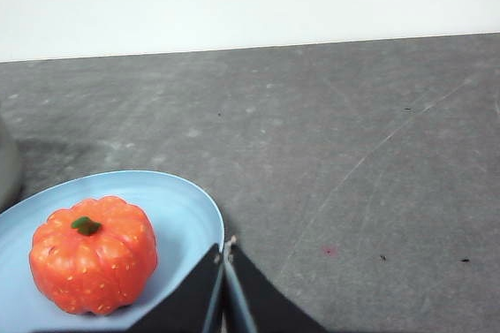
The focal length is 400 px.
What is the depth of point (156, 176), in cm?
36.1
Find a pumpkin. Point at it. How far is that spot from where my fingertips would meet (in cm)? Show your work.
Where the fingertips would meet: at (224, 254), depth ~ 13.4 cm
Pumpkin: at (94, 253), depth ~ 24.1 cm
Forward = object depth - fingertip depth = 24.1 - 13.4 = 10.7 cm
Right of the fingertips ~ -7.8 cm
Down from the fingertips ~ 2.0 cm
Distance = sqrt(forward**2 + right**2 + down**2) = sqrt(10.7**2 + (-7.8)**2 + 2.0**2) = 13.4 cm
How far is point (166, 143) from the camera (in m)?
0.46
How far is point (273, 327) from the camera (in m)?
0.08
